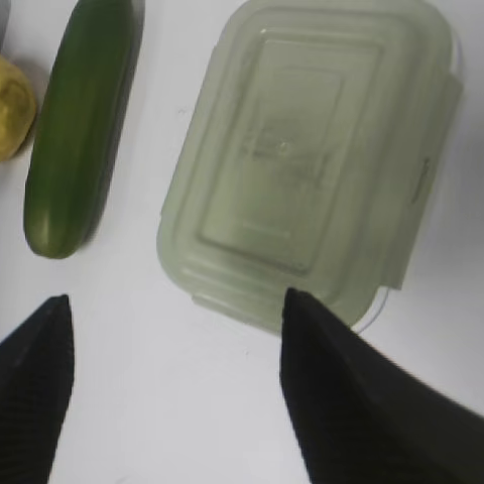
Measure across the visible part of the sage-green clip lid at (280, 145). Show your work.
Actual span ≈ 10.4 cm
Endpoints: (193, 117), (430, 193)
Span in pixels = sqrt((430 - 193)^2 + (193 - 117)^2) = 249 px
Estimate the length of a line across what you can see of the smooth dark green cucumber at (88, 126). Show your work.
Actual span ≈ 5.2 cm
Endpoints: (39, 116), (120, 134)
Span in pixels = sqrt((120 - 39)^2 + (134 - 116)^2) = 83 px
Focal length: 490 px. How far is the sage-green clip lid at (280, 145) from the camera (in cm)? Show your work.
Distance from the camera = focal length * actual span / span in pixels = 490 * 10.4 / 249 = 20.5 cm
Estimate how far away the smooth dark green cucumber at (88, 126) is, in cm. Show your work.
Distance from the camera = focal length * actual span / span in pixels = 490 * 5.2 / 83 = 30.7 cm
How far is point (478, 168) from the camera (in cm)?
22.7
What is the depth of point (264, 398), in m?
0.26
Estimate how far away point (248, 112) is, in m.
0.21
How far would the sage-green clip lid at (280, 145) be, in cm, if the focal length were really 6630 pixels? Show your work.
Distance from the camera = focal length * actual span / span in pixels = 6630 * 10.4 / 249 = 276.9 cm
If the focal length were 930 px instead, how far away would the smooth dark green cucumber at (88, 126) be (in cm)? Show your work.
Distance from the camera = focal length * actual span / span in pixels = 930 * 5.2 / 83 = 58.3 cm
